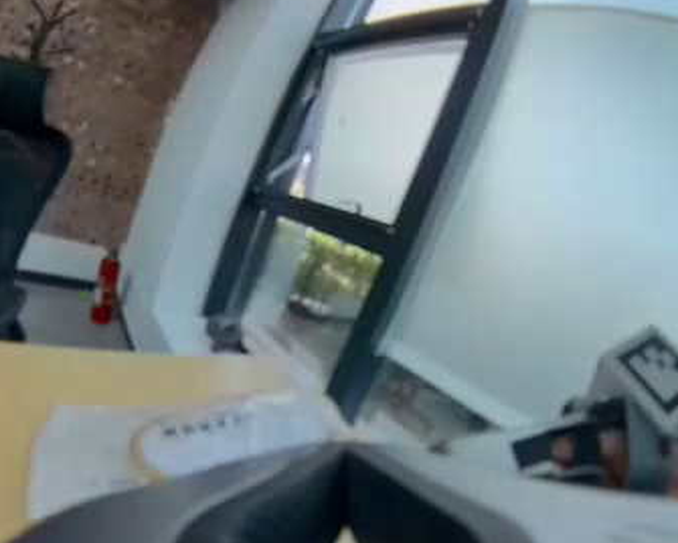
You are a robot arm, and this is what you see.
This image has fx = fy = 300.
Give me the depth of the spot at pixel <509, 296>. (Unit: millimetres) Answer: 726 millimetres.
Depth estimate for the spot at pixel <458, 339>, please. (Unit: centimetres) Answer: Approximately 79.1 centimetres.
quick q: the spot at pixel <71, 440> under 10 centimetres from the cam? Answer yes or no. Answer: No.
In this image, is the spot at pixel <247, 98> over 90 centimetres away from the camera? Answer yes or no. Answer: Yes.
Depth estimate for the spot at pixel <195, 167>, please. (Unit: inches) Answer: 49.8 inches or so.
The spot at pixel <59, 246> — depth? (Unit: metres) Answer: Depth: 1.706 metres.
